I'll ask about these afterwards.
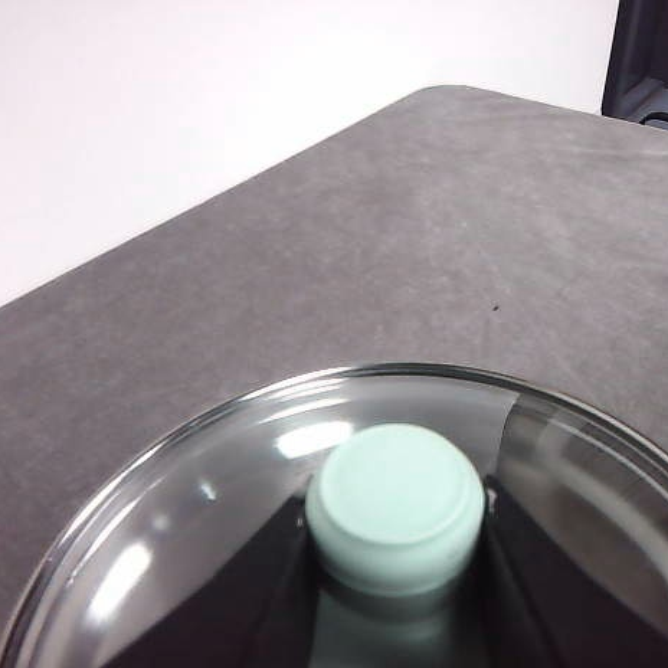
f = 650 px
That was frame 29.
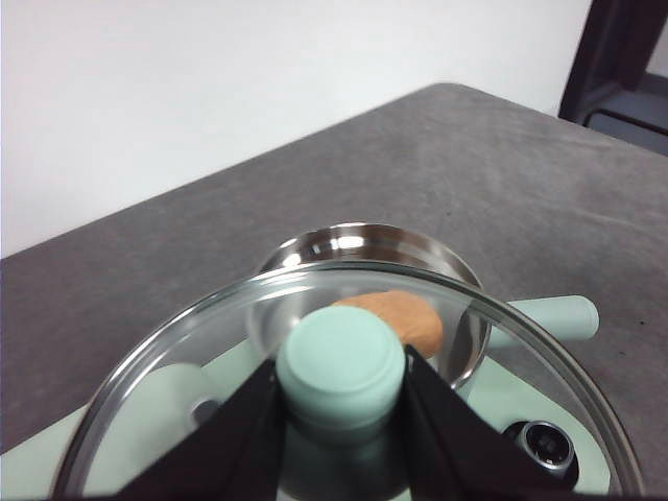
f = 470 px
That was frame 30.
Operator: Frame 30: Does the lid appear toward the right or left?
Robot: Left.
